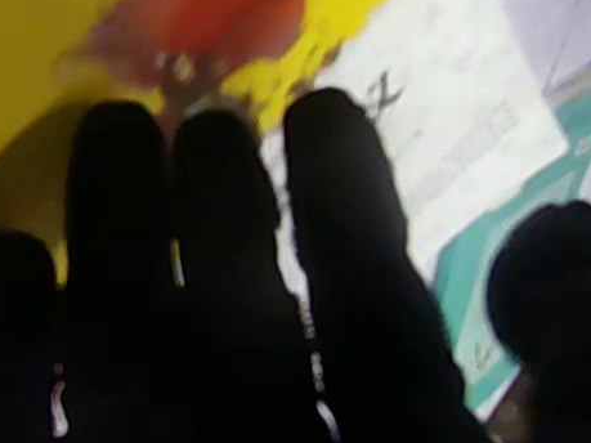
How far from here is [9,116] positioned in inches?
4.70

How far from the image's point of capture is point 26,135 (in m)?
0.124

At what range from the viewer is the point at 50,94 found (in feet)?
0.410

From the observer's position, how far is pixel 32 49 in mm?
118

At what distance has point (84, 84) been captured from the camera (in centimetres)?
12.9
